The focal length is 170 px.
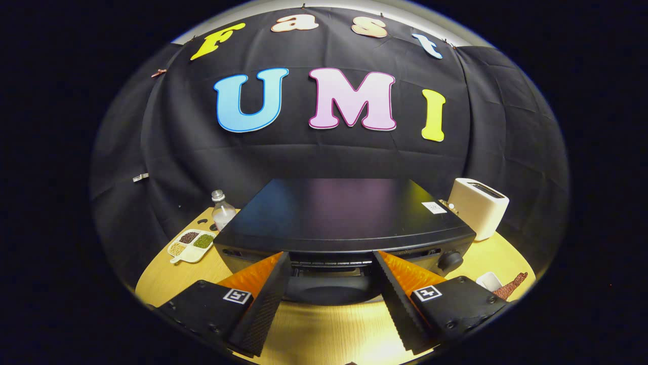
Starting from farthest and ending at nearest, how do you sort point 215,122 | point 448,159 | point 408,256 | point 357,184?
1. point 448,159
2. point 215,122
3. point 357,184
4. point 408,256

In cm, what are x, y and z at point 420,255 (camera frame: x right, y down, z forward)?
(10.2, 8.6, 15.2)

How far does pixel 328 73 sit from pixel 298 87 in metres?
0.14

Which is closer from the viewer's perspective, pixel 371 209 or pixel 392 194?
pixel 371 209

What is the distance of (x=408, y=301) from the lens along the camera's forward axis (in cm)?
6.1

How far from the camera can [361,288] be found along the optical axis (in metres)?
0.12

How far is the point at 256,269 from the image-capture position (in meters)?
0.10

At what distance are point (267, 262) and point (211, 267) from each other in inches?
12.79

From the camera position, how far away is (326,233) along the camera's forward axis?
0.17m

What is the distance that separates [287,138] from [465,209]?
27.05 inches

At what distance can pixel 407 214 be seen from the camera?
0.670ft

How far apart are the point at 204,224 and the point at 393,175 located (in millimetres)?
794

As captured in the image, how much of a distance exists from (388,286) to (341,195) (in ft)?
0.61

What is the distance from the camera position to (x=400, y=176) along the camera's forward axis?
2.297 ft

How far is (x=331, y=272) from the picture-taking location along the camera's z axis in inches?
5.79

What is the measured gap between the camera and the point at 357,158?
25.46 inches

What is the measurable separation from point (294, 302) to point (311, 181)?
271mm

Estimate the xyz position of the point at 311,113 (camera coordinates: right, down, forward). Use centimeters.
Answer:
(-6.8, -32.5, 56.3)

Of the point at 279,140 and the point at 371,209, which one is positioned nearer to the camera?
the point at 371,209

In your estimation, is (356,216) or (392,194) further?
(392,194)

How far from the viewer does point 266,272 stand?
103 mm

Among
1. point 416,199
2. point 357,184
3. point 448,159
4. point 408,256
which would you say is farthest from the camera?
point 448,159

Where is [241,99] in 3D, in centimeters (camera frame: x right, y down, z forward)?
(-34.7, -40.7, 49.7)
